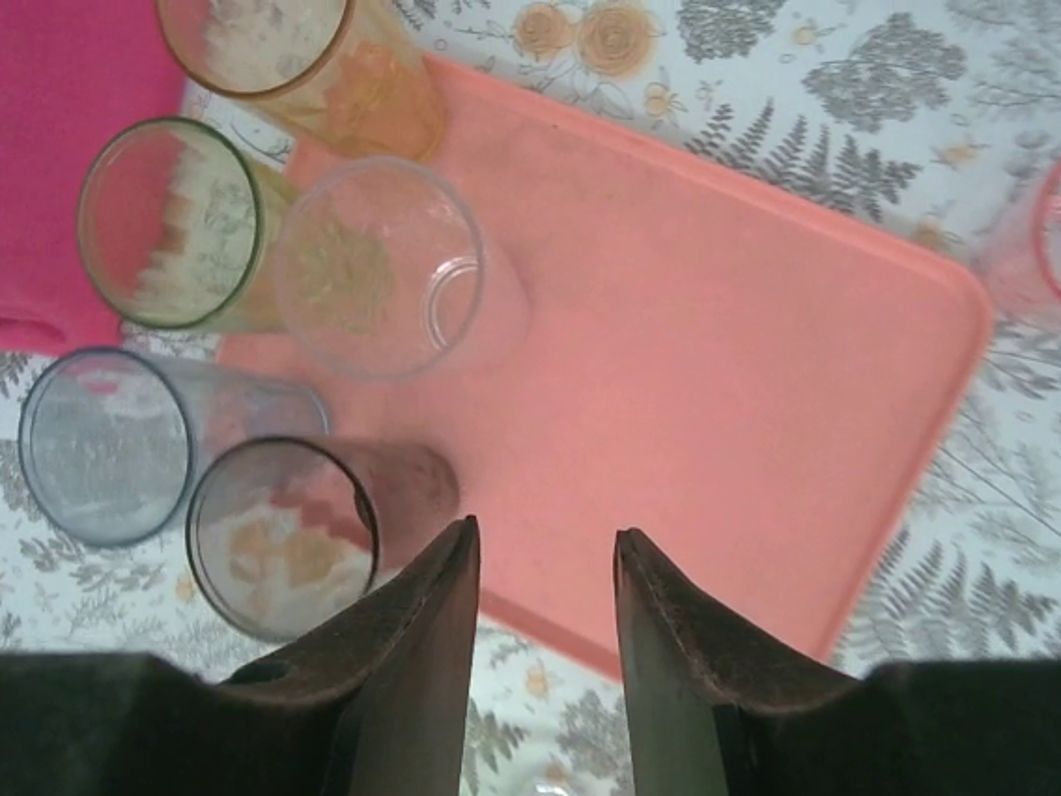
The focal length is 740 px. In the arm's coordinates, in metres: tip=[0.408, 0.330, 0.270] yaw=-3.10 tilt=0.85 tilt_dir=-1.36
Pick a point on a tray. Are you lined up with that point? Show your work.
Tray: pixel (740, 372)
Where the gripper would land if lowered straight down: (642, 464)
Error right in the image ≈ 0.051 m
Error up in the image ≈ 0.049 m
Image right, in the arm's axes = (cos(yaw), sin(yaw)) = (cos(-3.10), sin(-3.10)) = (-0.999, -0.042)
Image up, in the arm's axes = (-sin(yaw), cos(yaw)) = (0.042, -0.999)
Move = error right * image right + error up * image up = 0.051 * (-0.999, -0.042) + 0.049 * (0.042, -0.999) = (-0.049, -0.051) m
Goal = tip + move = (0.408, 0.330) + (-0.049, -0.051) = (0.359, 0.279) m
Length of the move = sqrt((-0.049)^2 + (-0.051)^2) = 0.071 m
Lined up (within 0.02 m)? 0.071 >= 0.02, so no
